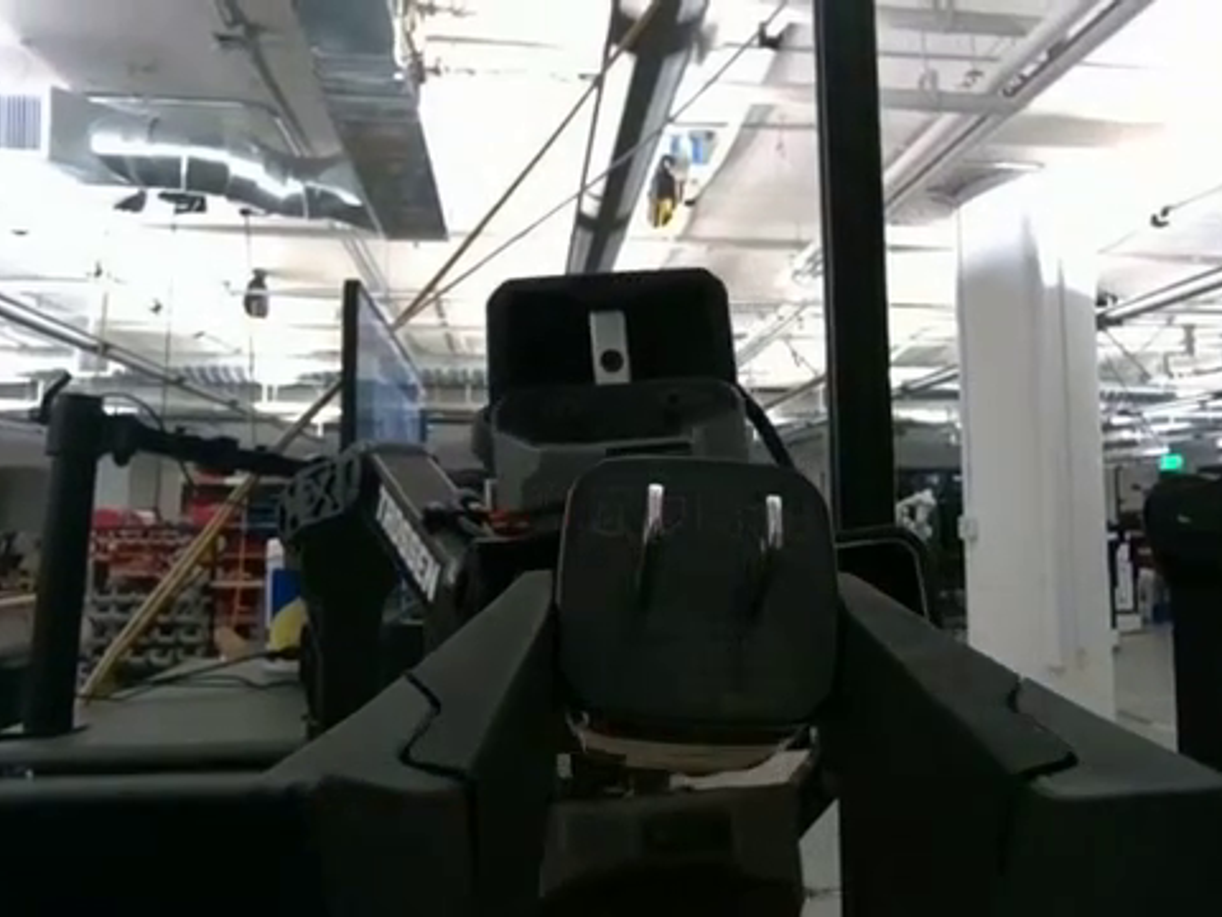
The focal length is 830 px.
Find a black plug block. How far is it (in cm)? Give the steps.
Pixel: (696, 599)
Opposite edges: (556, 590), (838, 606)
Apparent size = √((838 − 556)² + (606 − 590)²) = 282 px
Actual size ≈ 3.2 cm
Depth = focal length × actual size / apparent size = 830 × 3.2 / 282 = 9.4 cm
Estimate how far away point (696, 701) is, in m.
0.088
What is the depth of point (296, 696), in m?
1.142
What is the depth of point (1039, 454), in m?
3.574
